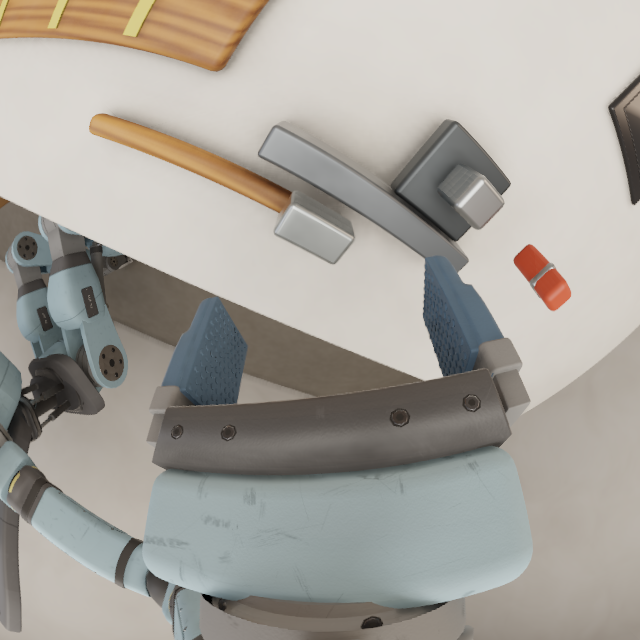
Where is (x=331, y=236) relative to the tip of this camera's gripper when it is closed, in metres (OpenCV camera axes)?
(0.007, -0.063, 0.094)

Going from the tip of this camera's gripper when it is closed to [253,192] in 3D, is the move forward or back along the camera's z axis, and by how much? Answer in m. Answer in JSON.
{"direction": "forward", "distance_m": 0.090}

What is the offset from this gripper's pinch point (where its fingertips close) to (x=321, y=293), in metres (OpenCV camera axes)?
(-0.001, -0.027, 0.216)

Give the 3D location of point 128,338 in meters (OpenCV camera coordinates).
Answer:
(-1.178, 0.114, 1.425)

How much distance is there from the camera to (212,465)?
60 mm

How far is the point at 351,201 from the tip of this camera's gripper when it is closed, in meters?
0.120

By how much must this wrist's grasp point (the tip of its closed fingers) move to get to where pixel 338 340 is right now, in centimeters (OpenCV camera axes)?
(2.5, 3.7, 28.0)

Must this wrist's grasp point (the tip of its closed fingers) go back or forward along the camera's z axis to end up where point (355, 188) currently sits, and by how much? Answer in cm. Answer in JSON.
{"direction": "forward", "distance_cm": 6.9}

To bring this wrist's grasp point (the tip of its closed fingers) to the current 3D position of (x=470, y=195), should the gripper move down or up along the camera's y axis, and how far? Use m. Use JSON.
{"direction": "up", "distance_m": 0.087}

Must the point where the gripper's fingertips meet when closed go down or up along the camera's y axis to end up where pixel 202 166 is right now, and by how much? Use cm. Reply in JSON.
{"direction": "up", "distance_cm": 12.6}

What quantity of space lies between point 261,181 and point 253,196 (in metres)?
0.015

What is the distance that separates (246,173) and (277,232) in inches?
2.46

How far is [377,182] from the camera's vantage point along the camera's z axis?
0.209 m

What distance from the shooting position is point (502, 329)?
40.1cm

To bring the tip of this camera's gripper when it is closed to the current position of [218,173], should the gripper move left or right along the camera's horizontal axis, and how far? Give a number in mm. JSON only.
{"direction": "left", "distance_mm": 90}

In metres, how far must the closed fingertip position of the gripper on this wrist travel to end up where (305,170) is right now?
0.123

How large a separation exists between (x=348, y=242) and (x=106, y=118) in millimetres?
263

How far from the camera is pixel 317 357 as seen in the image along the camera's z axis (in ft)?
5.465

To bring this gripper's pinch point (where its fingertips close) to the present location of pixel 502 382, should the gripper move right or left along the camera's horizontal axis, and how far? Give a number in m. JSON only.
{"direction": "right", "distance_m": 0.048}

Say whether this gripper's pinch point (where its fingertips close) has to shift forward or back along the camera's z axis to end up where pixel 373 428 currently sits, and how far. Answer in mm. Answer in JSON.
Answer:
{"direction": "back", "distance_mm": 72}
